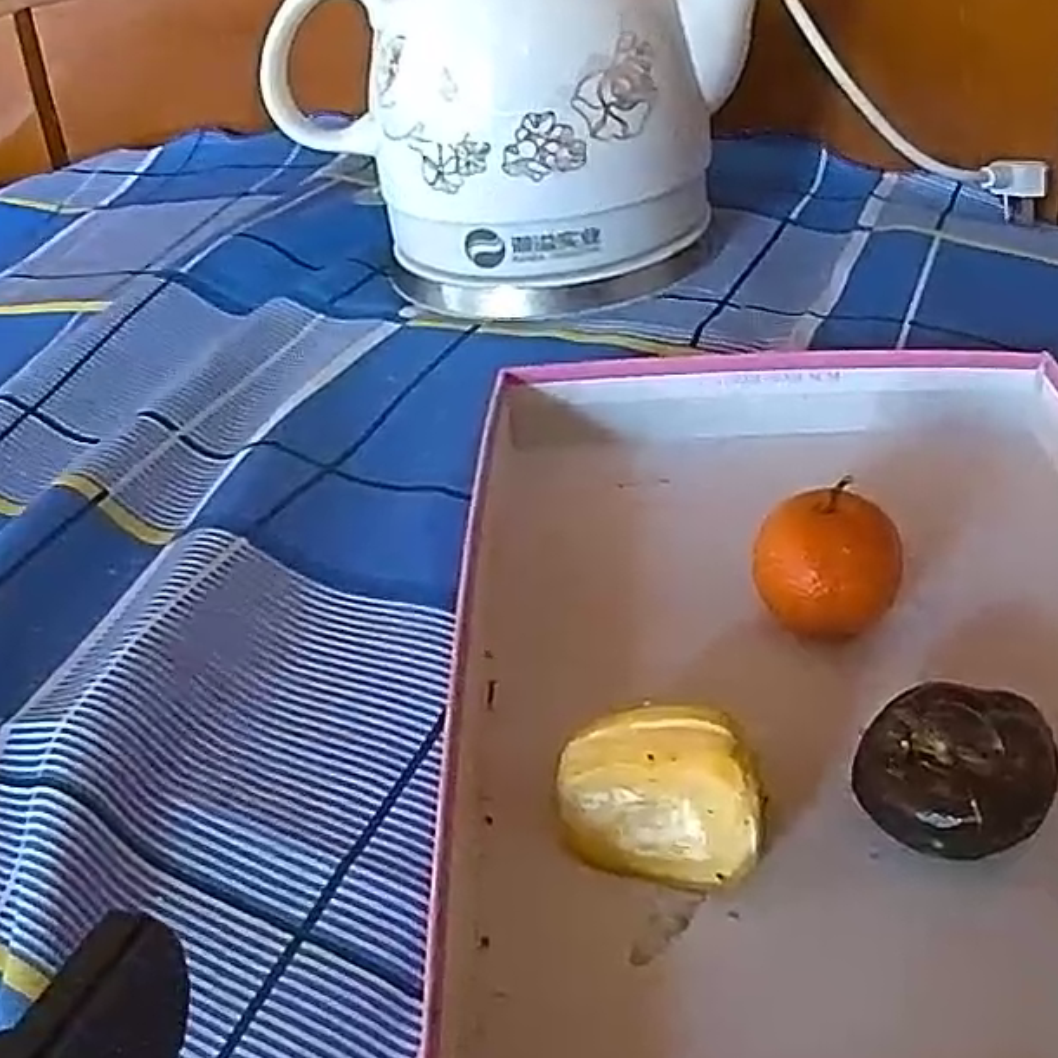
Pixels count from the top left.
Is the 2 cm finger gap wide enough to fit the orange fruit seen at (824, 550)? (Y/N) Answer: N
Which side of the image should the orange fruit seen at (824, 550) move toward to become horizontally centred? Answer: Left
